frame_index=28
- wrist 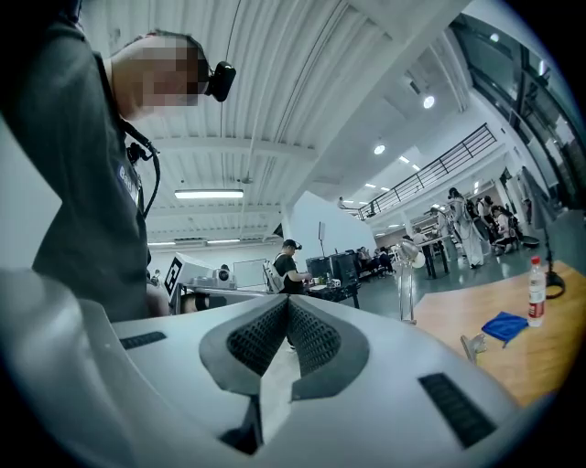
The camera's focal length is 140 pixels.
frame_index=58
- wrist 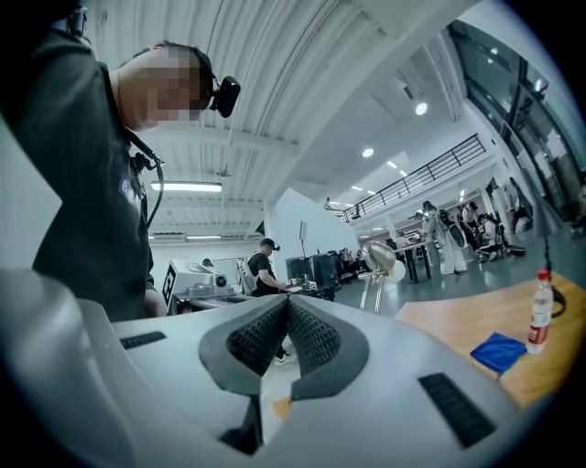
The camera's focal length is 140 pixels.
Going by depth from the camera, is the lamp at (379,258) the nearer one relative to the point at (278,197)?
Yep.
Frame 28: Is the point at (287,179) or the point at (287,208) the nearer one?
point at (287,179)
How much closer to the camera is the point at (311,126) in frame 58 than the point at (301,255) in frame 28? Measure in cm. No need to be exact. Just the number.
177
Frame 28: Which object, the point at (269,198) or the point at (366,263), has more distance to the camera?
point at (366,263)
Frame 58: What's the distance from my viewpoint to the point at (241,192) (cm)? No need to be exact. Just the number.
297
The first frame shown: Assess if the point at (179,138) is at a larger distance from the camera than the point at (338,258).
Nope.
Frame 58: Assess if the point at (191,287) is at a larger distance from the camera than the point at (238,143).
Nope.
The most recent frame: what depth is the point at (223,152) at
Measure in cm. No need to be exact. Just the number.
182
